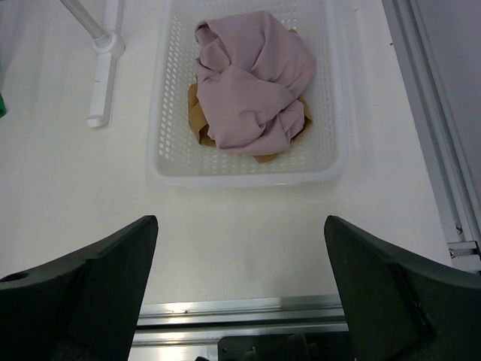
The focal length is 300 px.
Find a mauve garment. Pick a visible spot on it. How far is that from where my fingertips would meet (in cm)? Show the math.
Where the fingertips would meet: pixel (239, 222), depth ≈ 14.9 cm
Mauve garment: pixel (254, 67), depth ≈ 39.8 cm
Ahead = object depth - fingertip depth = 39.8 - 14.9 = 24.9 cm
Right of the fingertips ≈ 1.7 cm
Down from the fingertips ≈ -17.7 cm
Total distance = √(ahead² + right² + down²) = √(24.9² + 1.7² + (-17.7)²) = 30.6 cm
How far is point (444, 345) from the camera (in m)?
0.065
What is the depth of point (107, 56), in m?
0.570
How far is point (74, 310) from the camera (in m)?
0.076
